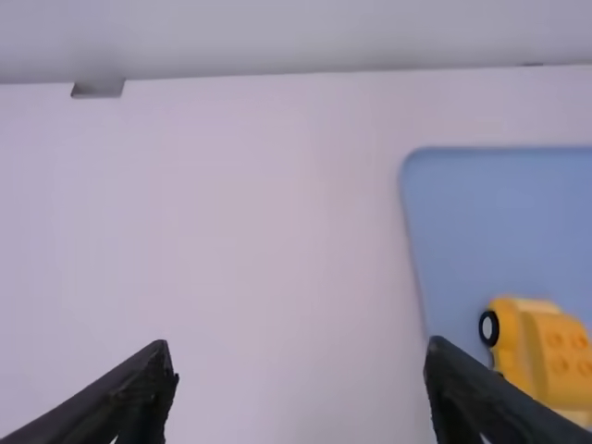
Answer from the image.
2 inches forward along the gripper axis — would that still leave it short of the yellow block vehicle seen at (x=555, y=357)? Reply YES or NO.

YES.

So is the yellow block vehicle seen at (x=555, y=357) left of the fingers, or right of them?

Right, I think.

